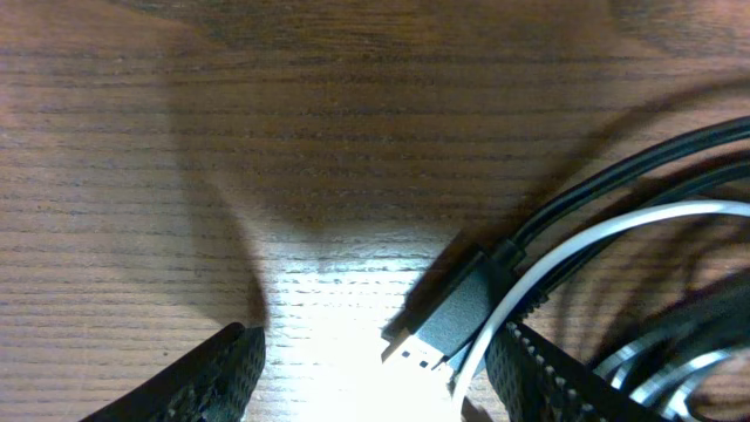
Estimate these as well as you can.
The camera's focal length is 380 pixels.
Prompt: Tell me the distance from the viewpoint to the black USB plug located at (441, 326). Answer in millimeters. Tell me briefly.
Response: In camera coordinates, the black USB plug located at (441, 326) has a depth of 95 millimeters.

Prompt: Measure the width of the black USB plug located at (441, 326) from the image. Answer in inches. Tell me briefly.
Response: Measured across, the black USB plug located at (441, 326) comes to 0.6 inches.

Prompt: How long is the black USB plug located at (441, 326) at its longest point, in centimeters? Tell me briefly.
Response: The physical length of the black USB plug located at (441, 326) comes to roughly 4.0 centimeters.

